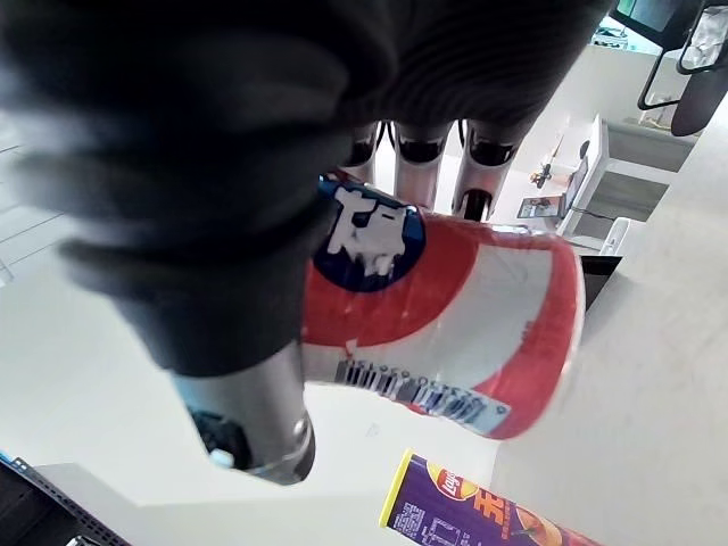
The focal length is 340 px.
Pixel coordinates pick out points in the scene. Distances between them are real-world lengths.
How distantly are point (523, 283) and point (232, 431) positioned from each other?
0.080 metres

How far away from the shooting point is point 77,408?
86.8cm

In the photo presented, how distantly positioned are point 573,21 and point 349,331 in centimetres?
7.7

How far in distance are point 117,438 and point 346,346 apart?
0.976m

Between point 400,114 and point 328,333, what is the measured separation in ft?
0.185

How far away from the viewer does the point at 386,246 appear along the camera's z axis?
9.2 cm

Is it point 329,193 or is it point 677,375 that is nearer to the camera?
point 329,193

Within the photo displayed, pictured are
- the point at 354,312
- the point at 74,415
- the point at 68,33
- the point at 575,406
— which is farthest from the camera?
the point at 74,415

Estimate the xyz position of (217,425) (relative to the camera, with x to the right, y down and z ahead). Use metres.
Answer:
(-0.030, 0.030, 0.074)

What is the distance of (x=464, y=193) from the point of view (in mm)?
145

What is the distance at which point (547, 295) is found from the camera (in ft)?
0.295

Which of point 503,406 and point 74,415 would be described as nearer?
point 503,406

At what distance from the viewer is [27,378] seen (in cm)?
93.2

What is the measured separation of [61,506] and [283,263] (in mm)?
962

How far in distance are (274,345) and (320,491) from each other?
2.585ft

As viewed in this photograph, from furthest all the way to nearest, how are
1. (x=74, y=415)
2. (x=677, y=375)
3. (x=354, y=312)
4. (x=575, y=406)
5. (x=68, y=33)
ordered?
(x=74, y=415), (x=575, y=406), (x=677, y=375), (x=354, y=312), (x=68, y=33)

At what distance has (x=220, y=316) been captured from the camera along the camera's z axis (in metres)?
0.060

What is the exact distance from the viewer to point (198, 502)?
72.3 centimetres

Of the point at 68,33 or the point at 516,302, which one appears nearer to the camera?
the point at 68,33

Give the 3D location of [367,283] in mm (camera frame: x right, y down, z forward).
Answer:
(3, -1, 90)

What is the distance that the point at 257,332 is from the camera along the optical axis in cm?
6.5

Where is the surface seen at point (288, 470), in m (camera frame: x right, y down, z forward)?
(-0.017, 0.046, 0.086)

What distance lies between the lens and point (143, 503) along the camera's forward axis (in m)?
0.719
